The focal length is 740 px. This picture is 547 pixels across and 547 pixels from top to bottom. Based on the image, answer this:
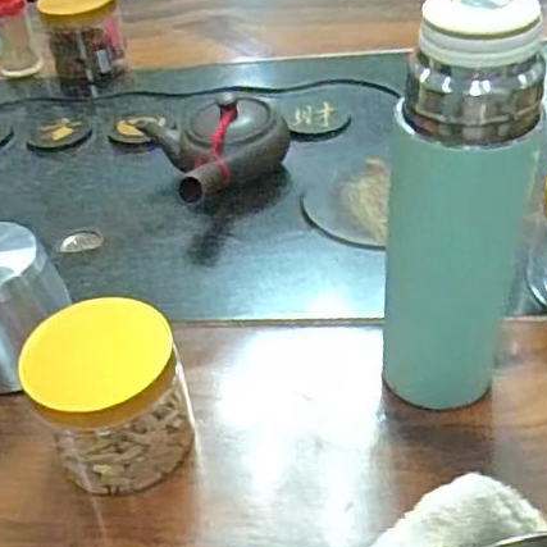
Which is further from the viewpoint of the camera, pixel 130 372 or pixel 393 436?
pixel 393 436

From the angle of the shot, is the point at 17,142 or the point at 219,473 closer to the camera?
the point at 219,473

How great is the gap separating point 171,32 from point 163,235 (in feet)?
1.208

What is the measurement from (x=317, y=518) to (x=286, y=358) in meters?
0.121

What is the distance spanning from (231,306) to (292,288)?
4.7 centimetres

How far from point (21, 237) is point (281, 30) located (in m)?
0.488

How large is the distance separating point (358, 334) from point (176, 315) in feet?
0.419

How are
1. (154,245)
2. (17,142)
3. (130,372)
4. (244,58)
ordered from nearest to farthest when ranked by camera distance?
(130,372) → (154,245) → (17,142) → (244,58)

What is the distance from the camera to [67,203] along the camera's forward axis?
0.655 m

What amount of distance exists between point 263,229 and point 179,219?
0.075 meters

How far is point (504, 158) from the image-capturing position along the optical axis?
1.122 ft

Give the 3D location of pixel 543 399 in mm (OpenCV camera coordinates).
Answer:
(160, 74, 443)

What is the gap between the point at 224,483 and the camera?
41.7 centimetres

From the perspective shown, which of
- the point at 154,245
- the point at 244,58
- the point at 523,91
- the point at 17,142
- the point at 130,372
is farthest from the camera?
the point at 244,58

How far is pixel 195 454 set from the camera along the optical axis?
0.433 meters

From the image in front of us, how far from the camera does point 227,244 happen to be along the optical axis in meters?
0.582

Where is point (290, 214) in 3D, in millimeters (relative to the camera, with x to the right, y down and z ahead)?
(13, -48, 605)

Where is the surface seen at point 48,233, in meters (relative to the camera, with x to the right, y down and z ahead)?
(-0.194, -0.034, 0.629)

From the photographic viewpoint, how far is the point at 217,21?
0.884 m

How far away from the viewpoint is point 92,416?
374 millimetres

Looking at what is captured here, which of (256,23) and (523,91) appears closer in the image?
(523,91)

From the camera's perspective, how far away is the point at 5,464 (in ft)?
1.446

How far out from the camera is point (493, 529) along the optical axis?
0.278 metres
